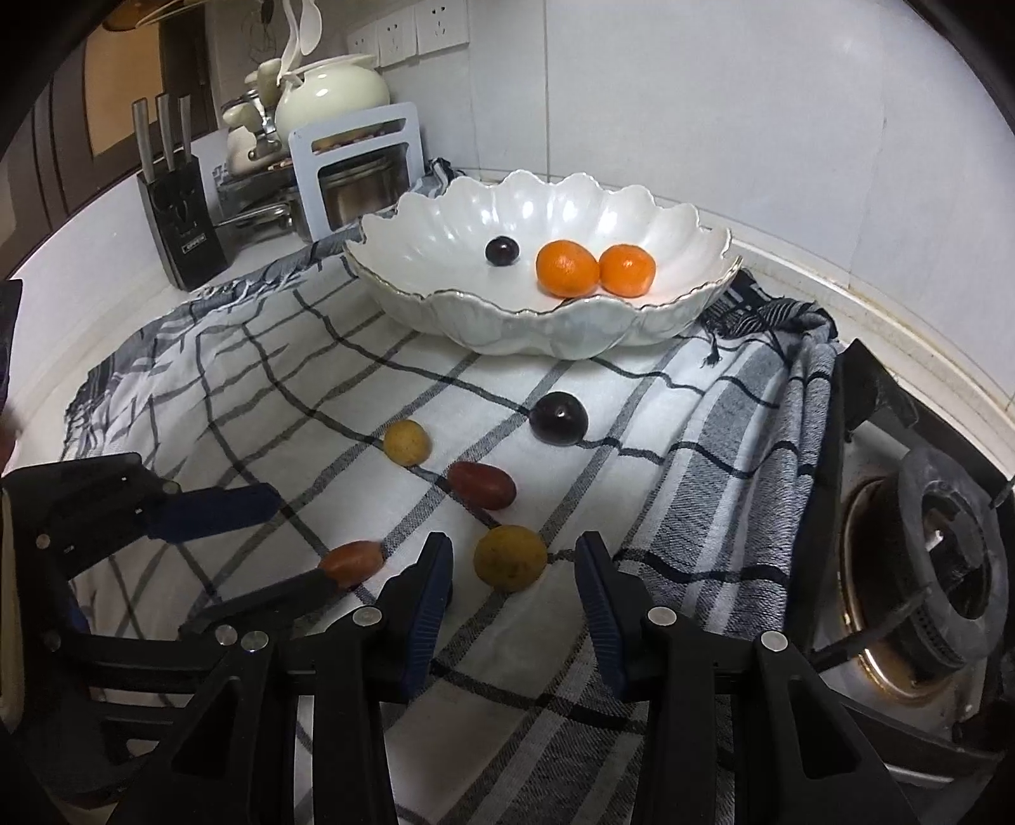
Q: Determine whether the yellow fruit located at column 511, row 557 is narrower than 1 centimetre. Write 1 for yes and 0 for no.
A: 0
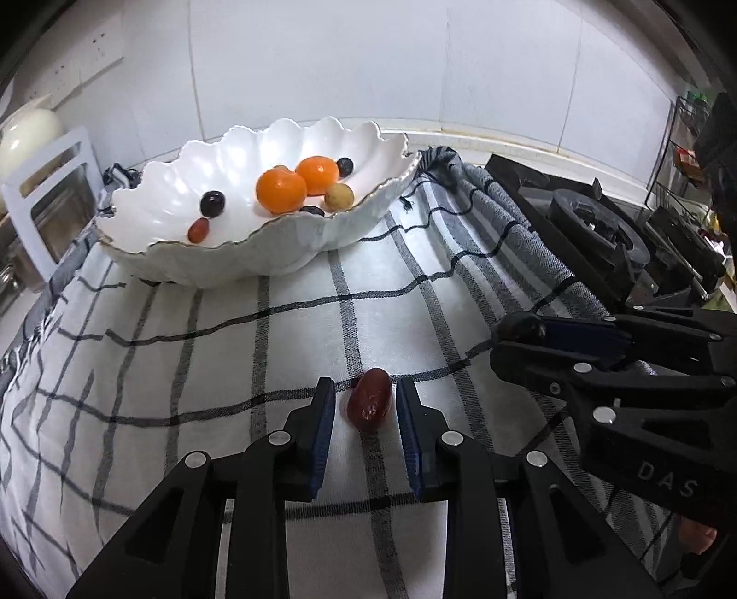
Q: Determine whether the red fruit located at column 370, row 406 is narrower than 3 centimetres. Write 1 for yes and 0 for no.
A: 1
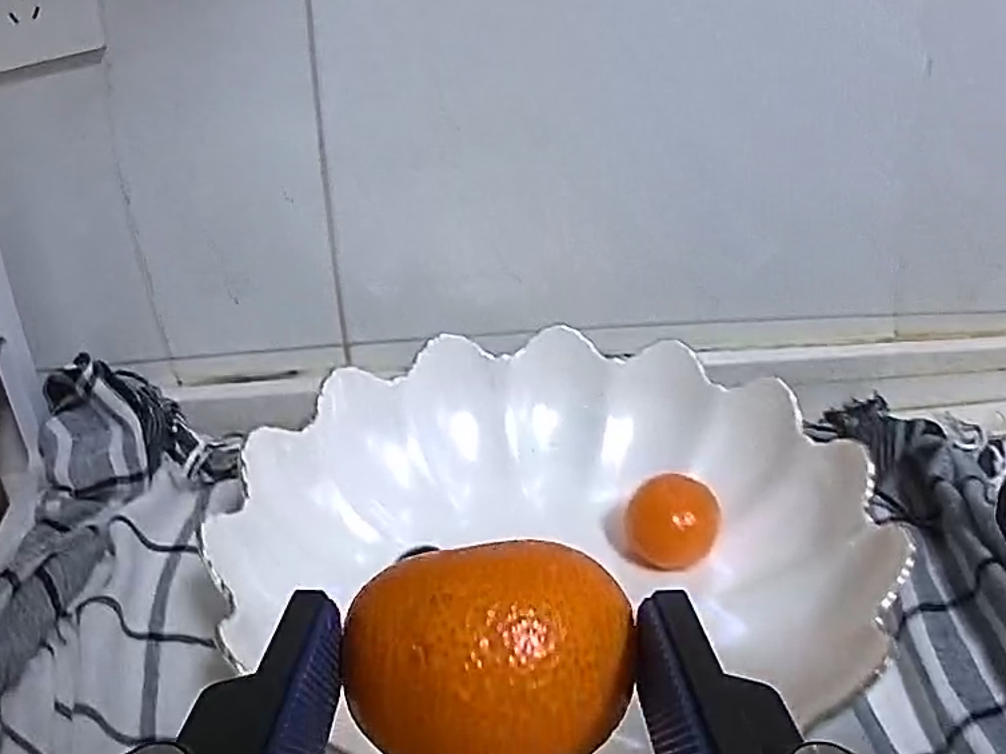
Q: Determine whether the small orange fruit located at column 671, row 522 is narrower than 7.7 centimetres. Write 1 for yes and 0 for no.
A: 1
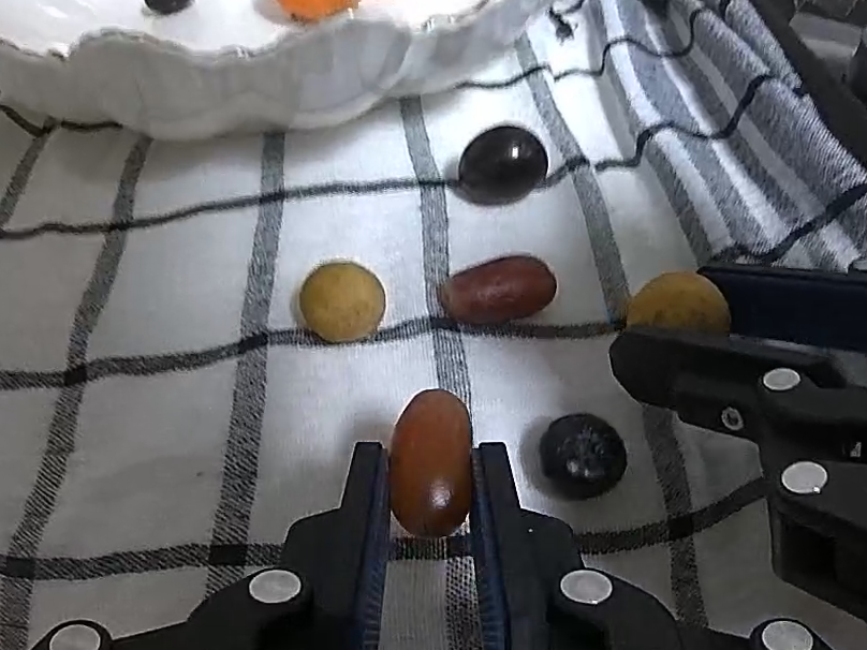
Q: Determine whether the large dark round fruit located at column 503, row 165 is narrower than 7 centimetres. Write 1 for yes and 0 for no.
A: 1
